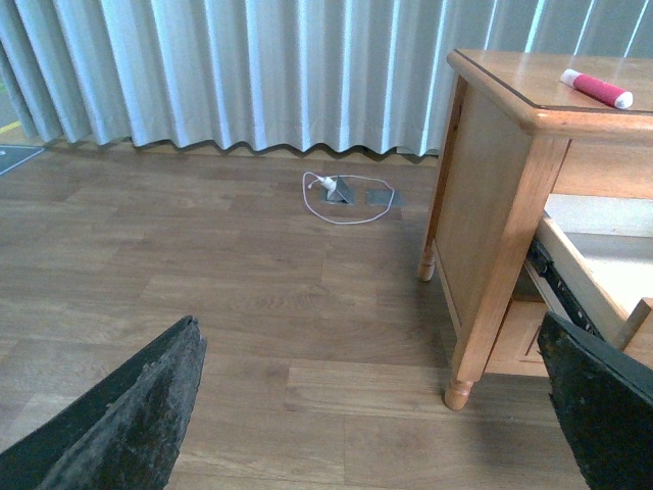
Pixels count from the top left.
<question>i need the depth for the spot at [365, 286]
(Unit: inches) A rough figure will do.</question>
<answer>~40 in</answer>
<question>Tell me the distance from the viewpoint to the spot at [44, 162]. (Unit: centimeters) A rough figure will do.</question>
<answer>~161 cm</answer>
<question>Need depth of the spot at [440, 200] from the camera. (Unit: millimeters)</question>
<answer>~872 mm</answer>
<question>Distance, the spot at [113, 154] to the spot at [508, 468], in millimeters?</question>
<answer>~1756 mm</answer>
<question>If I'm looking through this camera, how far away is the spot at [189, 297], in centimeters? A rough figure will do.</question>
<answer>~95 cm</answer>
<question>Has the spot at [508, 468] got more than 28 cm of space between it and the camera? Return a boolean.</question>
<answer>True</answer>
